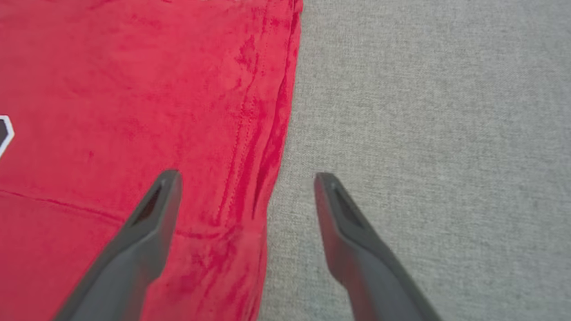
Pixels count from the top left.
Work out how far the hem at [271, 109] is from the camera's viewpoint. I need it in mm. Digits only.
180
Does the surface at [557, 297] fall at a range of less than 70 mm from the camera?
Nope
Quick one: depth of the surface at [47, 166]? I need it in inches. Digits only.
6.3
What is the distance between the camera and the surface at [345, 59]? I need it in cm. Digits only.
20.7
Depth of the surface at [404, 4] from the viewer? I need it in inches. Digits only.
9.4
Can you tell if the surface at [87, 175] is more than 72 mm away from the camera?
Yep
